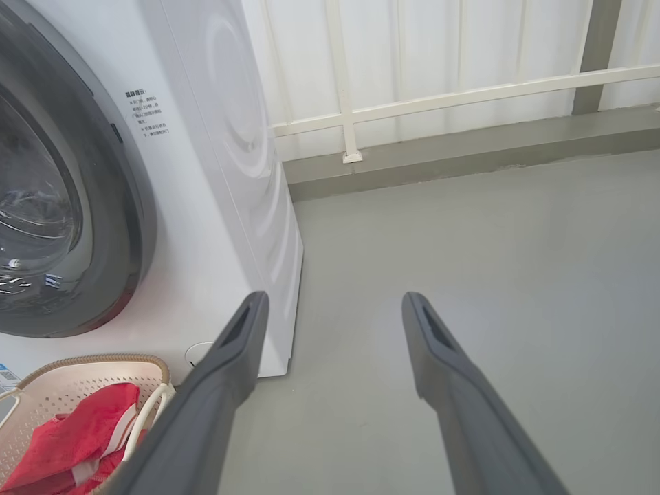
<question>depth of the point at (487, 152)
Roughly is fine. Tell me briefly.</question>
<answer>107 cm.</answer>
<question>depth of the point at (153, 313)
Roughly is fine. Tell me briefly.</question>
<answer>48 cm.</answer>
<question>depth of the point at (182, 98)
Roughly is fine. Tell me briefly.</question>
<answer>34 cm.</answer>
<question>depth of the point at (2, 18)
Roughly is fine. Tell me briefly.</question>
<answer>25 cm.</answer>
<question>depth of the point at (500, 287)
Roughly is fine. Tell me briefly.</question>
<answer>68 cm.</answer>
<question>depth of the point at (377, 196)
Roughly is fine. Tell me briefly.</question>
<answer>110 cm.</answer>
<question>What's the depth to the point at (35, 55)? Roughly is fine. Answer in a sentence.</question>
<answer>Its depth is about 26 cm.</answer>
